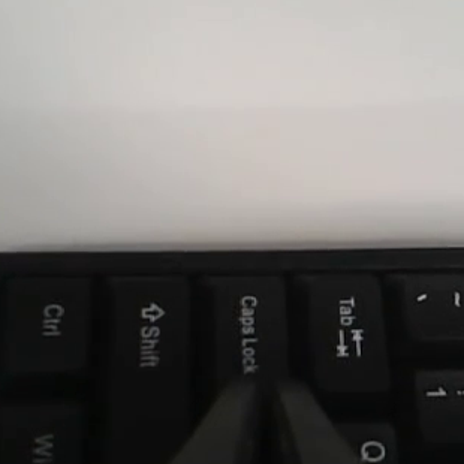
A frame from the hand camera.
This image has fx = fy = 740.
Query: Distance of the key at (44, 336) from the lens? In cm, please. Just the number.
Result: 14.0
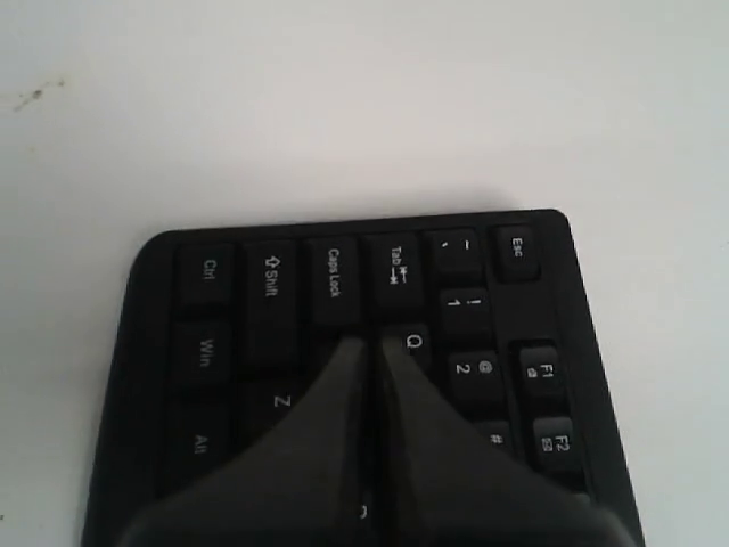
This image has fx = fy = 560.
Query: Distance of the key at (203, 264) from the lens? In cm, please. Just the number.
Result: 17.1
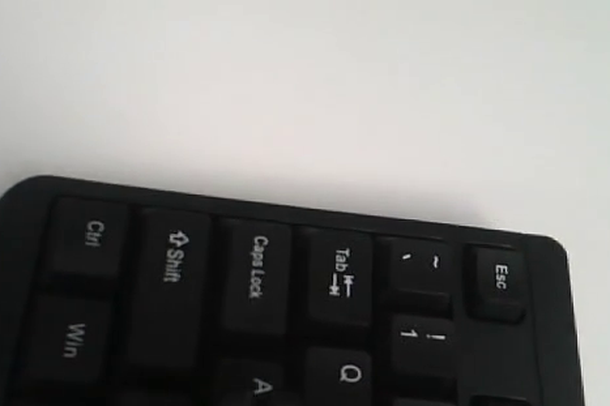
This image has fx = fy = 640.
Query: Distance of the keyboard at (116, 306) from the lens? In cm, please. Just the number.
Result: 14.1
